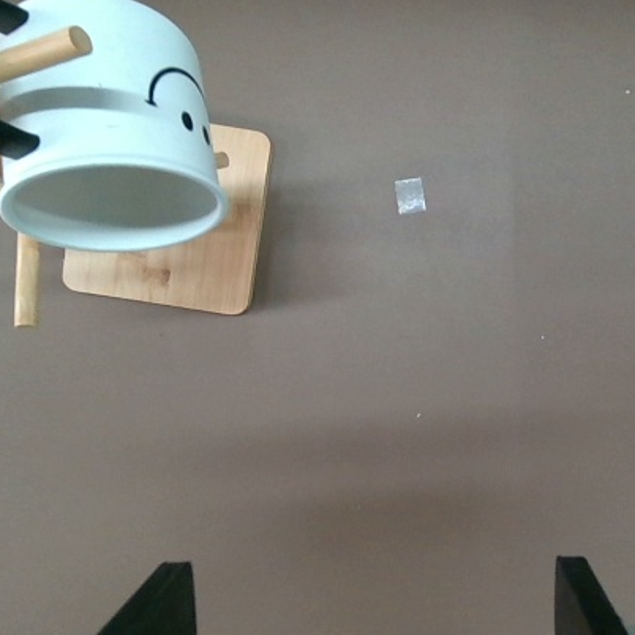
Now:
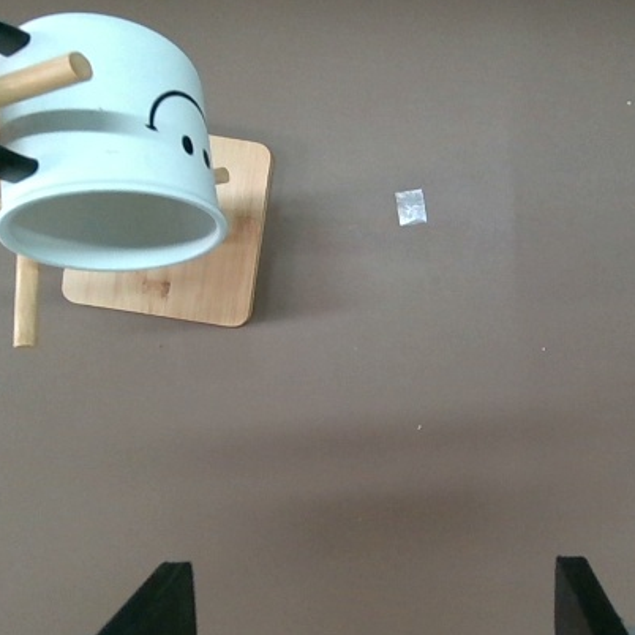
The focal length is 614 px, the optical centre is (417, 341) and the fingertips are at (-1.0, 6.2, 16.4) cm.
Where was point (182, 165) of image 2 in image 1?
[182, 140]
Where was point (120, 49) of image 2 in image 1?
[119, 25]
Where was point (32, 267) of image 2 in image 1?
[33, 248]
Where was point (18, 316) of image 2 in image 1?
[19, 296]
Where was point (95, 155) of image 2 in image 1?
[96, 130]
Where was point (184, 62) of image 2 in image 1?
[182, 39]
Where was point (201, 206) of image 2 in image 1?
[202, 181]
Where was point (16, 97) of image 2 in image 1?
[16, 72]
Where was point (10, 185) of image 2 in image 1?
[12, 161]
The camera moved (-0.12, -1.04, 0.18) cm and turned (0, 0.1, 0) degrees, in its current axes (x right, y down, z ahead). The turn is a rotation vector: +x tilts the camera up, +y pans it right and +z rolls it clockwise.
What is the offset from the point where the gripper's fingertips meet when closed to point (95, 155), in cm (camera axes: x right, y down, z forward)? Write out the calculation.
Match in image 1: (96, 130)
Lens distortion: small
Without the rotation = (96, 130) rotated by (0, -0.1, 0) degrees = (95, 130)
Disparity in y = 130 − 155 = -25 px
Pixels from centre = 130 − 341 = -211 px
Depth = (focal length × move down − pixels from centre × move ahead) / disparity = (614 × (-1.04) − (-211) × 0.18) / (-25) = (-638.56 − (-37.98)) / (-25) = -600.58 / (-25) = 24.0 cm
Right of the camera ≈ -12.7 cm
Down from the camera ≈ -7.4 cm
From the fingertips = (right, down, depth) − fingertips = (-12.7, -7.4, 24.0) − (-1.0, 6.2, 16.4) = (-11.7, -13.6, 7.6) cm
Between the fingers? no
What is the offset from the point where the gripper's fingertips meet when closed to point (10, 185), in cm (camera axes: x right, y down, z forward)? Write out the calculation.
Match in image 1: (12, 161)
Lens distortion: small
Without the rotation = (12, 161) rotated by (0, -0.1, 0) degrees = (10, 161)
Disparity in y = 161 − 185 = -24 px
Pixels from centre = 161 − 341 = -180 px
Depth = (focal length × move down − pixels from centre × move ahead) / disparity = (614 × (-1.04) − (-180) × 0.18) / (-24) = (-638.56 − (-32.4)) / (-24) = -606.16 / (-24) = 25.3 cm
Right of the camera ≈ -17.0 cm
Down from the camera ≈ -6.5 cm
From the fingertips = (right, down, depth) − fingertips = (-17.0, -6.5, 25.3) − (-1.0, 6.2, 16.4) = (-16.0, -12.7, 8.9) cm
Between the fingers? no
